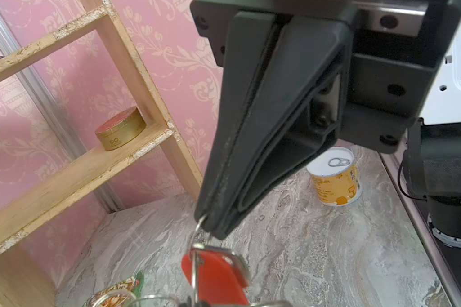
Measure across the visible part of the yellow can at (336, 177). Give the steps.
True size ≈ 7.2 cm
Opposite edges: (314, 186), (357, 169)
Size in the image = √((357 - 314)² + (186 - 169)²) = 46 px
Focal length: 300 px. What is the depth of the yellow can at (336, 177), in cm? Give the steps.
Distance from the camera = focal length × true size / size in the image = 300 × 7.2 / 46 = 47.0 cm
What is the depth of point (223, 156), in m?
0.111
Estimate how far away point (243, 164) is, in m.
0.107
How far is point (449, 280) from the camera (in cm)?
34.1
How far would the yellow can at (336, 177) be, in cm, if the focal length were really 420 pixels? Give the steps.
Distance from the camera = focal length × true size / size in the image = 420 × 7.2 / 46 = 65.7 cm
